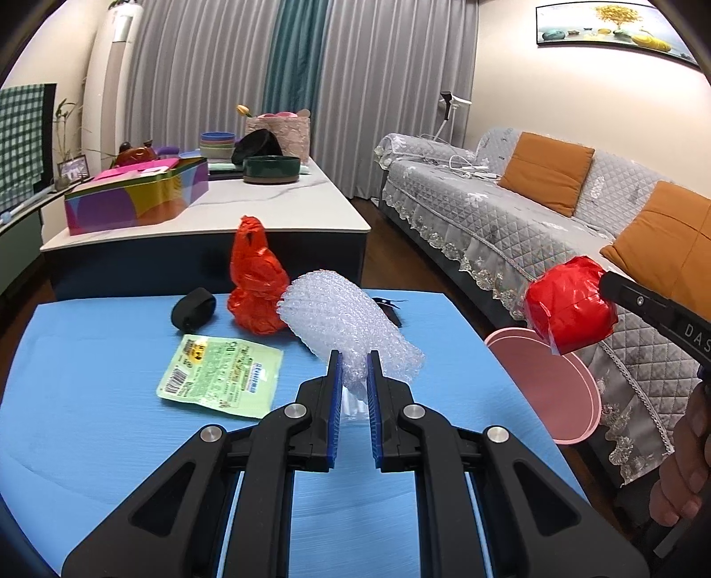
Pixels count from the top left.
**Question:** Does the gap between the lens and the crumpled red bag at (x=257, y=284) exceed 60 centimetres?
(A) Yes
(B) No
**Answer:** (B) No

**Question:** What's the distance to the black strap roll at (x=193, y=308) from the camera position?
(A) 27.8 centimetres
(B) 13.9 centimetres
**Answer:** (A) 27.8 centimetres

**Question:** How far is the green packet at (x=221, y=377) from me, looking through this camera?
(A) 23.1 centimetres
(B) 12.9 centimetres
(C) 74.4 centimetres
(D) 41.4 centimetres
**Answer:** (A) 23.1 centimetres

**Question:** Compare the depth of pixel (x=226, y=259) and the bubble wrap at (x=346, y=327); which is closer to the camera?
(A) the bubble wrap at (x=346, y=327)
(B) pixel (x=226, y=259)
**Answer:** (A) the bubble wrap at (x=346, y=327)

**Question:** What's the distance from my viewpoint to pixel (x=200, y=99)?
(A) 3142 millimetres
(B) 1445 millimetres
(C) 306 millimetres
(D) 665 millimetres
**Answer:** (B) 1445 millimetres

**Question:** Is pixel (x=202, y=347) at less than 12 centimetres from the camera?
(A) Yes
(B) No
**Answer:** (B) No

